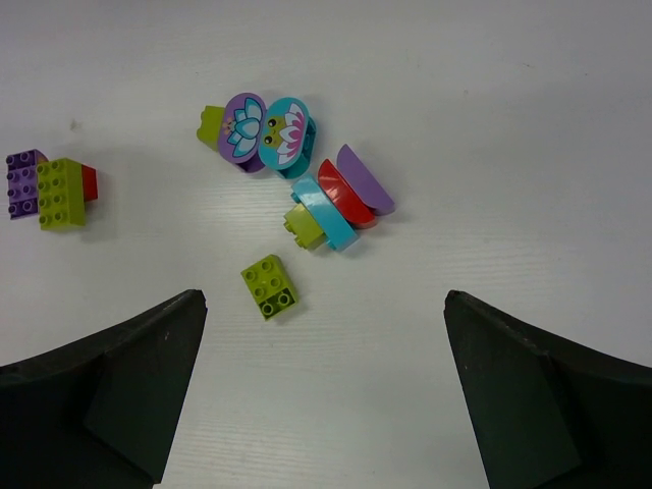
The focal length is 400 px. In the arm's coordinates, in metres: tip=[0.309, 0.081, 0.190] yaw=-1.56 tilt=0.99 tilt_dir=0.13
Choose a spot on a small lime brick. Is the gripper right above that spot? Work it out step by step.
Small lime brick: at (268, 282)
Spot straight below the gripper: (367, 296)
Error right in the image ~ -0.080 m
Error up in the image ~ 0.011 m
Image right, in the arm's axes = (cos(yaw), sin(yaw)) = (cos(-1.56), sin(-1.56)) = (0.011, -1.000)
Image up, in the arm's axes = (-sin(yaw), cos(yaw)) = (1.000, 0.011)
Move = error right * image right + error up * image up = -0.080 * (0.011, -1.000) + 0.011 * (1.000, 0.011) = (0.010, 0.080) m
Target = tip + move = (0.309, 0.081) + (0.010, 0.080) = (0.319, 0.161) m
Distance to move = sqrt(0.010**2 + 0.080**2) = 0.081 m
Lined up (within 0.02 m)? 0.081 >= 0.02, so no
